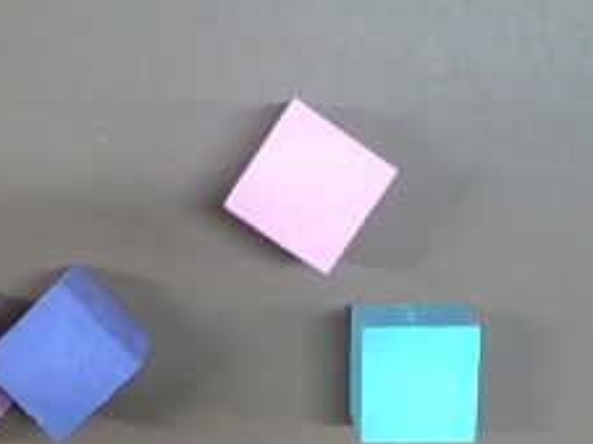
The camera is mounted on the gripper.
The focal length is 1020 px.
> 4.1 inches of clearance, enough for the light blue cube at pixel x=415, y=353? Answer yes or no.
yes
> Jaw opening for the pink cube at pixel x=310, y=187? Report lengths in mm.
approx. 60 millimeters
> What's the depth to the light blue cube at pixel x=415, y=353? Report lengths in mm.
approx. 499 millimeters
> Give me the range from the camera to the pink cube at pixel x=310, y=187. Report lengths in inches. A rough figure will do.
approx. 19 inches
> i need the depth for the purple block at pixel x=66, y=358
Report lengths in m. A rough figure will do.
approx. 0.50 meters
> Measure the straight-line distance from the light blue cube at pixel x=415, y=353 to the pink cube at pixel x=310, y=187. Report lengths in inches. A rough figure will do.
approx. 4 inches
